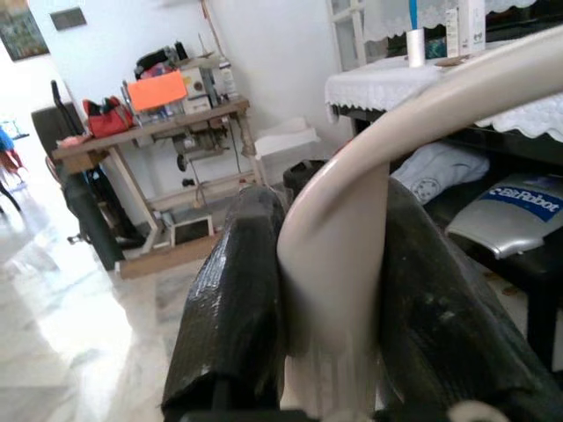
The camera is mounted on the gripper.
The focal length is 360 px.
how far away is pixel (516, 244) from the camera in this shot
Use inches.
26 in

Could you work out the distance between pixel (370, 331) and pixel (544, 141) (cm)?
70 cm

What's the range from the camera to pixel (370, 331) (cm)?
7 cm

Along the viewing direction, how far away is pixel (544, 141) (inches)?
24 in

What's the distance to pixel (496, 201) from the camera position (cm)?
75 cm

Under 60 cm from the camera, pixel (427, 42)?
No

